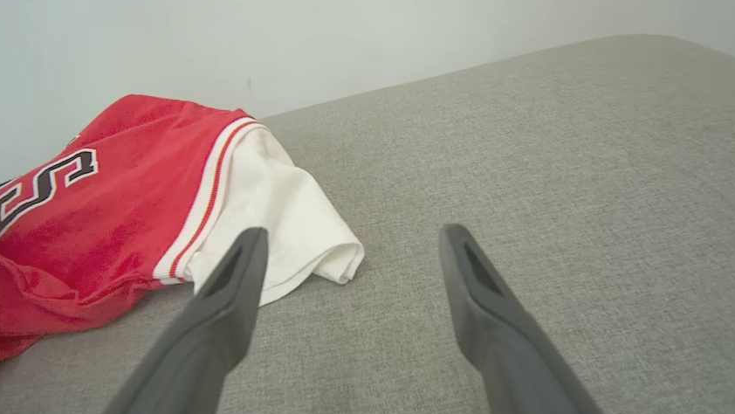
The scene depth at point (77,374) is 20.7 centimeters.
Of point (669,301) and point (325,31), the one in front from the camera's view is point (669,301).
Of point (216,178) and point (530,258), nearest the camera position is point (530,258).
Relative to the camera, point (77,284) sits at a depth of 22.6 centimeters.
The scene depth at point (180,300) is 23.0 centimeters.
Measured in 3D, the distance from point (180,300) to point (77,284) is 5.4 centimeters.
